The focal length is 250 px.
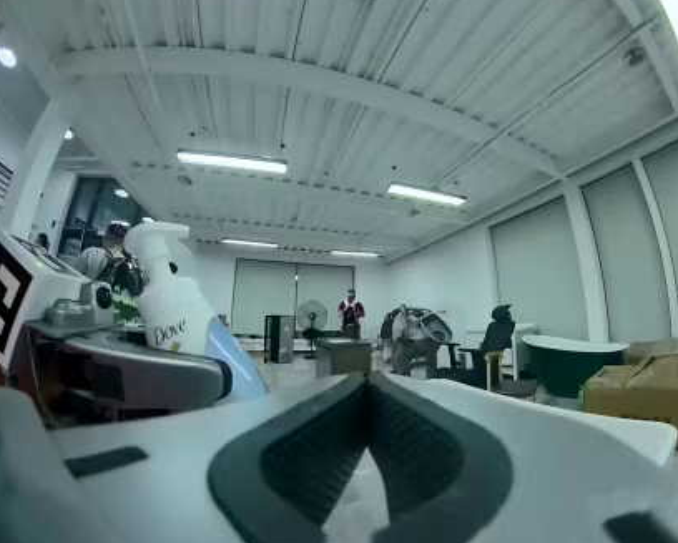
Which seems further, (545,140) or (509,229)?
(509,229)

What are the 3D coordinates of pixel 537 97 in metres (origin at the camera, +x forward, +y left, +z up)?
(1.586, -1.829, 1.615)

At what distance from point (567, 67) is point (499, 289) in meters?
3.426

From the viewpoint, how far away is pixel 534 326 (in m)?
2.970

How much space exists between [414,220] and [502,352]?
10.996ft

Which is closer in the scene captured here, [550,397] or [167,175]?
[550,397]

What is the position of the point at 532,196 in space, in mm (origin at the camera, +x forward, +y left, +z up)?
(3068, -2943, 1109)

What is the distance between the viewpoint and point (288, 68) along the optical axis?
5.216 feet

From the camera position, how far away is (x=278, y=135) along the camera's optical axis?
98.87 inches

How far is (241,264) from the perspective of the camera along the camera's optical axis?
637.0cm

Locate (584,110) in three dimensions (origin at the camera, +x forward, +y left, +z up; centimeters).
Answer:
(154.1, -247.3, 161.4)

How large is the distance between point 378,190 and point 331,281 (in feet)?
11.311

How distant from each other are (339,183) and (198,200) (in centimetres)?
248.1

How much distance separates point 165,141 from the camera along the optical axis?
8.231 feet

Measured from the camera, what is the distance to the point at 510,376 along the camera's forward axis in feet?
9.582

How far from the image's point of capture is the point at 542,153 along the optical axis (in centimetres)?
231.6

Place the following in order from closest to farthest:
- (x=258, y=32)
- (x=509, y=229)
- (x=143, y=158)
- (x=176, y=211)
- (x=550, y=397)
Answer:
(x=258, y=32)
(x=550, y=397)
(x=143, y=158)
(x=509, y=229)
(x=176, y=211)

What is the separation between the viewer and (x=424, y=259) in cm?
574.3

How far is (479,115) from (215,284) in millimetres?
6356

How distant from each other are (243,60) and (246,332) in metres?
6.017

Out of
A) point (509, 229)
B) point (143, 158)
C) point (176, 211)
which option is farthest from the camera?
point (176, 211)

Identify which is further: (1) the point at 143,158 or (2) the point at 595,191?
(1) the point at 143,158

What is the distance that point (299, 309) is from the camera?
21.103 ft
